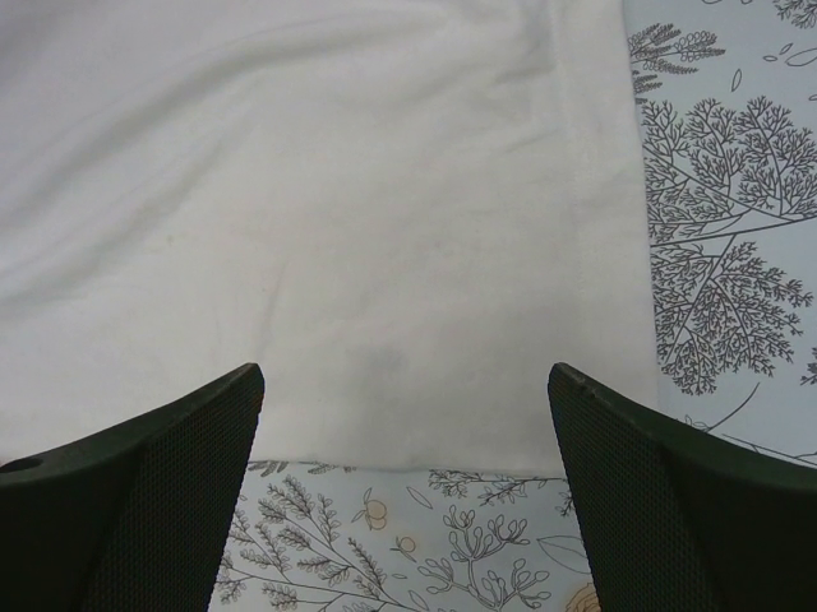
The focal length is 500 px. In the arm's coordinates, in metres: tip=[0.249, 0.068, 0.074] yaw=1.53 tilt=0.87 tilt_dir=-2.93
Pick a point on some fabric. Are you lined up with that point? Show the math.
Fabric: at (375, 200)
Spot straight below the gripper: (449, 351)
Offset right in the image ≈ -0.032 m
Offset up in the image ≈ 0.064 m
Image right, in the arm's axes = (cos(yaw), sin(yaw)) = (cos(1.53), sin(1.53)) = (0.041, 0.999)
Image up, in the arm's axes = (-sin(yaw), cos(yaw)) = (-0.999, 0.041)
Move = offset right × image right + offset up × image up = -0.032 × (0.041, 0.999) + 0.064 × (-0.999, 0.041) = (-0.065, -0.029) m
Goal = tip + move = (0.249, 0.068) + (-0.065, -0.029) = (0.184, 0.039) m
Length of the move = √((-0.065)² + (-0.029)²) = 0.071 m
Lined up (within 0.02 m)? 0.071 ≥ 0.02, so no
